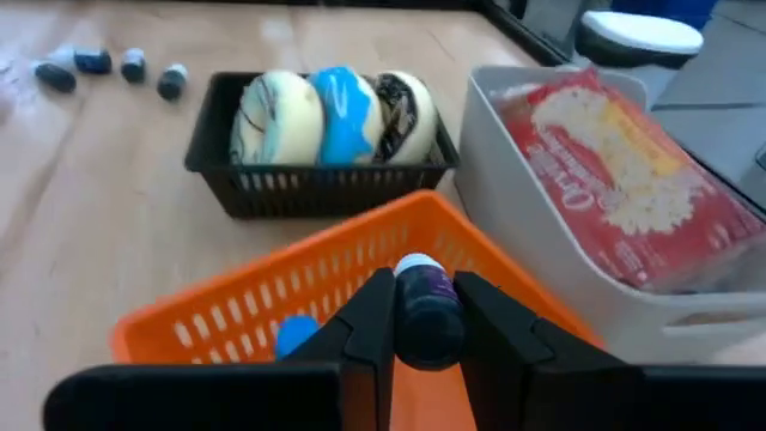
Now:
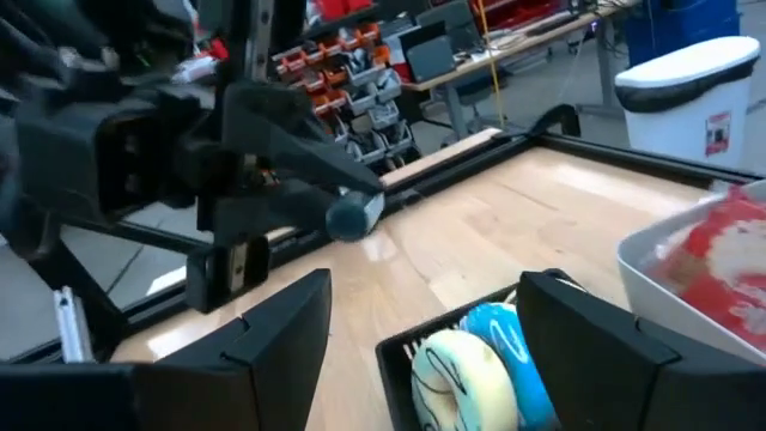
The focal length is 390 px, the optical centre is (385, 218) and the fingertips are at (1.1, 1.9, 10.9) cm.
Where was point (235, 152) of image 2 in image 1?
out of view
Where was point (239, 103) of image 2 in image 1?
out of view
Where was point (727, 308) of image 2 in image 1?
[526, 145]
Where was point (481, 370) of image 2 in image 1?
[297, 104]
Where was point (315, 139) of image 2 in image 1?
out of view
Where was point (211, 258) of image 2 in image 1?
out of view
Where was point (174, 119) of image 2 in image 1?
out of view
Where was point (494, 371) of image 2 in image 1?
[311, 111]
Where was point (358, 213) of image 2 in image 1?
out of view
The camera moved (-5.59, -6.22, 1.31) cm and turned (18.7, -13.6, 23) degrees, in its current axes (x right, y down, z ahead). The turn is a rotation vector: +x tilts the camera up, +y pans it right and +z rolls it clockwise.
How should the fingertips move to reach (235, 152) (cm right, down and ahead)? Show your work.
Same point in image 1: out of view, so can't triangulate
Depth: about 19.6 cm
Right of the camera = (x - centre x) * depth / focal length = (235 - 385) * 19.6 / 390 = -7.5 cm
Down from the camera = (y - centre y) * depth / focal length = (152 - 218) * 19.6 / 390 = -3.3 cm
Offset = (right, down, depth) - fingertips = (-7.5, -3.3, 19.6) - (1.1, 1.9, 10.9) = (-8.6, -5.2, 8.7) cm
Between the fingers? no
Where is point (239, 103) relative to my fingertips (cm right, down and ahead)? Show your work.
Same point in image 1: out of view, so can't triangulate
Depth: about 17.2 cm
Right of the camera = (x - centre x) * depth / focal length = (239 - 385) * 17.2 / 390 = -6.4 cm
Down from the camera = (y - centre y) * depth / focal length = (103 - 218) * 17.2 / 390 = -5.1 cm
Offset = (right, down, depth) - fingertips = (-6.4, -5.1, 17.2) - (1.1, 1.9, 10.9) = (-7.5, -7.0, 6.3) cm
Between the fingers? no
